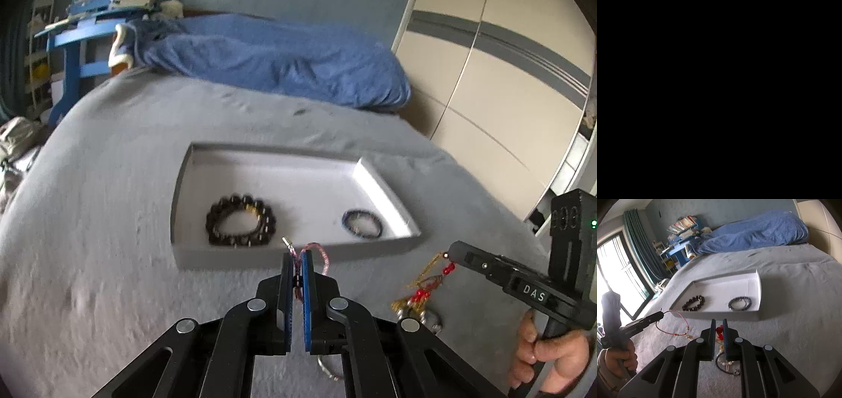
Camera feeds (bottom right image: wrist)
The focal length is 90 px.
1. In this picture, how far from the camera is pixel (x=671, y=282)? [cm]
Approx. 63.8 cm
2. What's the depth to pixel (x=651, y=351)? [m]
Approx. 0.217 m
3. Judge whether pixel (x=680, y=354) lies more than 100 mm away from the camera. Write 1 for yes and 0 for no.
0
